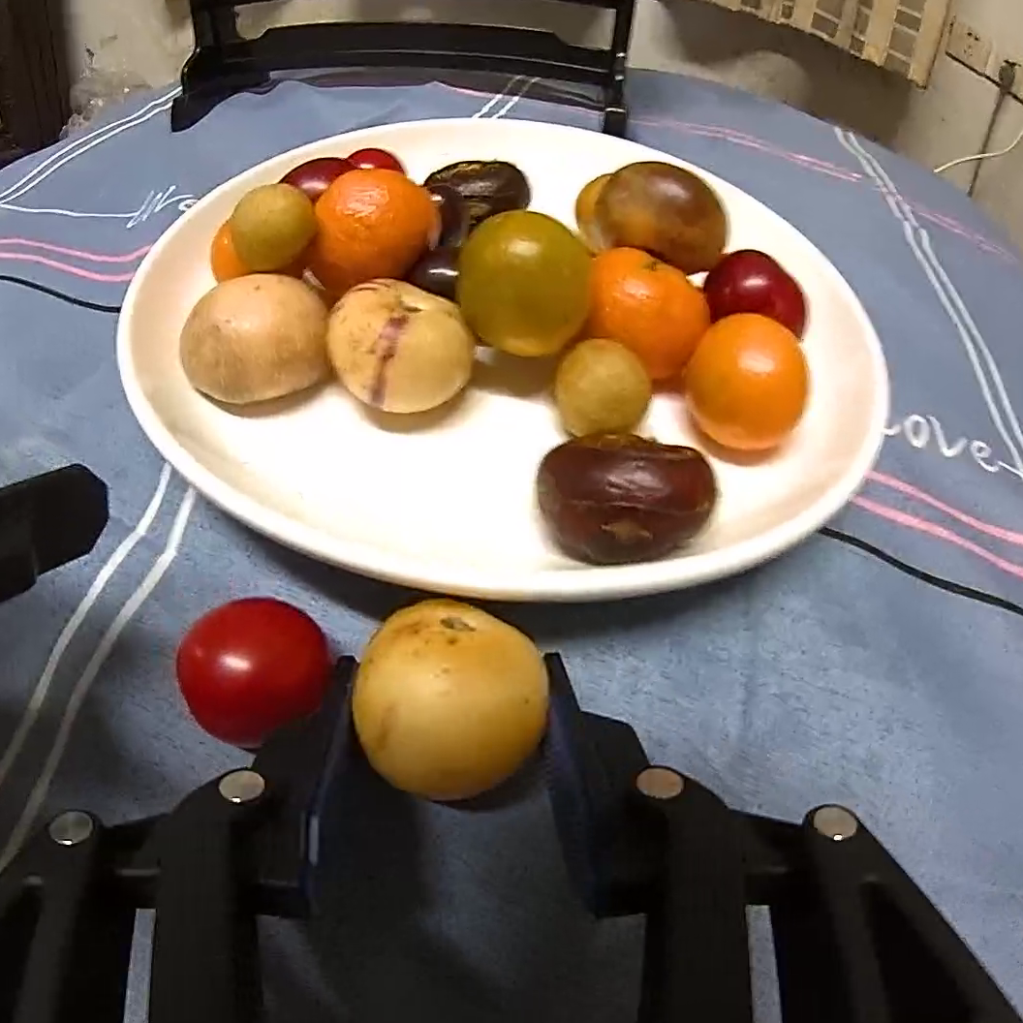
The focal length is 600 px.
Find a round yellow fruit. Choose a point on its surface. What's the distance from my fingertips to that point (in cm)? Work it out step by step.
Where the fingertips would meet: at (458, 687), depth: about 12.9 cm
Round yellow fruit: at (448, 687), depth: about 9.3 cm
Forward = object depth - fingertip depth = 9.3 - 12.9 = -3.6 cm
Right of the fingertips: about -0.2 cm
Down from the fingertips: about -1.0 cm
Distance = sqrt(forward^2 + right^2 + down^2) = sqrt((-3.6)^2 + (-0.2)^2 + (-1.0)^2) = 3.7 cm
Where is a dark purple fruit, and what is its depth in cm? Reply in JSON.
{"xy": [619, 499], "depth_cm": 11.8}
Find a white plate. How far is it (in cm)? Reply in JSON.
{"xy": [431, 504], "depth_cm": 15.3}
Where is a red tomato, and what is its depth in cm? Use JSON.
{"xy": [254, 666], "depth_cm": 10.7}
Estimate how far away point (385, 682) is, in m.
0.10
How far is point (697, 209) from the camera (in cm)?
15.1
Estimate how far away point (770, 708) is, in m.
0.12
